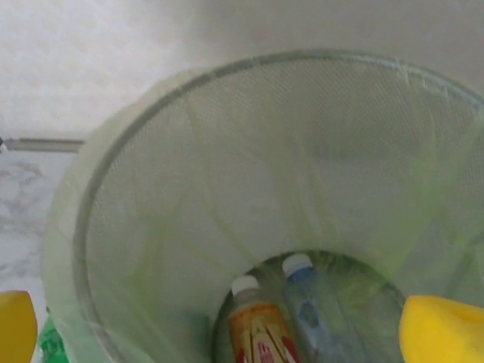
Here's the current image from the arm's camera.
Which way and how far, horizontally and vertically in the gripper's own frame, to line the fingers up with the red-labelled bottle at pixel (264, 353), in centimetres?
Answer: 4.3 right, then 26.6 down
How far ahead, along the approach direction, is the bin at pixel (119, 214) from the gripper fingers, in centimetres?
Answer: 17.8
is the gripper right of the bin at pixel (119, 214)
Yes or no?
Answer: Yes
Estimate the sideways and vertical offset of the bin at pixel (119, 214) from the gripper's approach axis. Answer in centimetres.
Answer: 6.9 left, then 8.9 down
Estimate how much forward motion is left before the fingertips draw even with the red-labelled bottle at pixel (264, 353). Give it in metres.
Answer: 0.212
